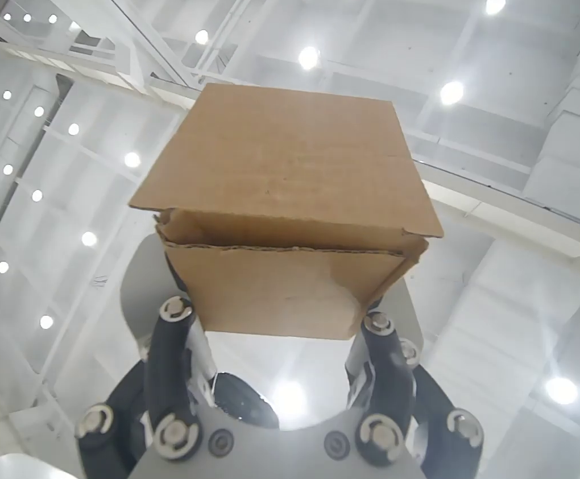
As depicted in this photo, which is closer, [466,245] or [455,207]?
[455,207]

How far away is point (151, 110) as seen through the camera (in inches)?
335.01

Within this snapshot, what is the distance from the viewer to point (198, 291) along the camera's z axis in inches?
4.12

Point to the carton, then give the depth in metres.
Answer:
(288, 189), 0.094 metres

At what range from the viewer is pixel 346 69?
7.566 metres

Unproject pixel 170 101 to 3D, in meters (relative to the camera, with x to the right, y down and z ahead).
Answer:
(-3.497, -4.036, 7.848)

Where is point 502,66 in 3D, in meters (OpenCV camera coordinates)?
(5.009, -4.065, 6.340)

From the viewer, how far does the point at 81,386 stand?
7.410 metres

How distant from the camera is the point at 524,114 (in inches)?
246.00

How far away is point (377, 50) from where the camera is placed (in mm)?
7318

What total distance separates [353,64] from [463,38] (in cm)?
266.7

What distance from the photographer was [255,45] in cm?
806.4

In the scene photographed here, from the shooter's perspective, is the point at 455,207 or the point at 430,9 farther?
the point at 430,9

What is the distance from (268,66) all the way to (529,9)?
651.9cm

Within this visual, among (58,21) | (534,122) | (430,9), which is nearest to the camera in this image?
(534,122)

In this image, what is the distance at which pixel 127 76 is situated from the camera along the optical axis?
6982 mm

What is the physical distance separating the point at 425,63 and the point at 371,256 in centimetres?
885.5

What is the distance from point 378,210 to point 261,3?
34.804 ft
